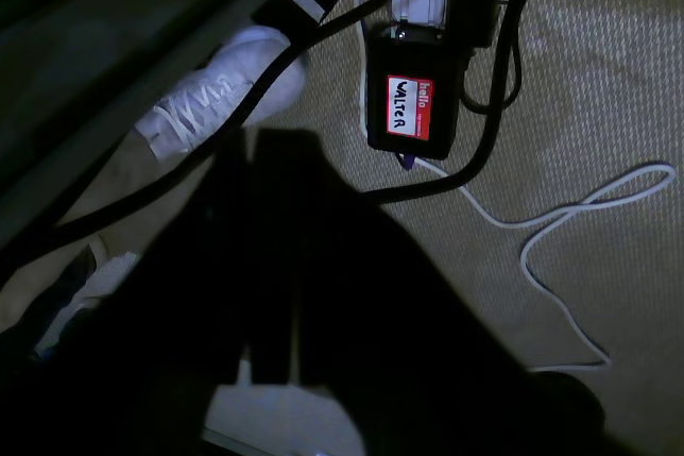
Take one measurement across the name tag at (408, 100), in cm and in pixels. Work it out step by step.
Real size ≈ 6.5 cm
Endpoints: (404, 136), (411, 78)
Apparent size = √((411 - 404)² + (136 - 78)²) = 58 px
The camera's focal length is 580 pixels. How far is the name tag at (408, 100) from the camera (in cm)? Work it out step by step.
Distance from the camera = focal length × real size / apparent size = 580 × 6.5 / 58 = 65.0 cm
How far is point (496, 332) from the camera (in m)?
0.970
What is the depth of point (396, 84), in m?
0.649
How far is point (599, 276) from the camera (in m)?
0.815
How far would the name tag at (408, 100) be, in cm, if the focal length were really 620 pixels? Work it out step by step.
Distance from the camera = focal length × real size / apparent size = 620 × 6.5 / 58 = 69.5 cm
